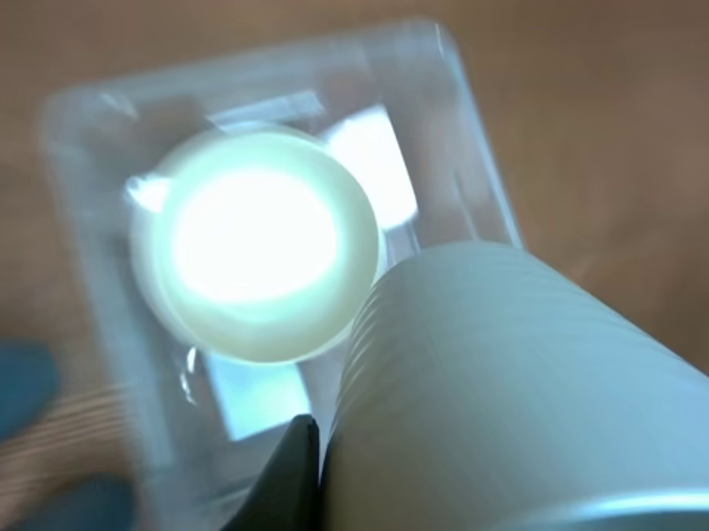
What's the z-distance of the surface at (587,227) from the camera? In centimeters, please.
Approx. 50.9 cm.

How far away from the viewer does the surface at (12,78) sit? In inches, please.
Approx. 15.6 in.

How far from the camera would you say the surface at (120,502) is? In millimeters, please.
Approx. 359 mm.

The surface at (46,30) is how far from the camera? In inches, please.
Approx. 16.1 in.

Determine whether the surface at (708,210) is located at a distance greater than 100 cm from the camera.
No.

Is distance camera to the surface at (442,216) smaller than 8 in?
No.

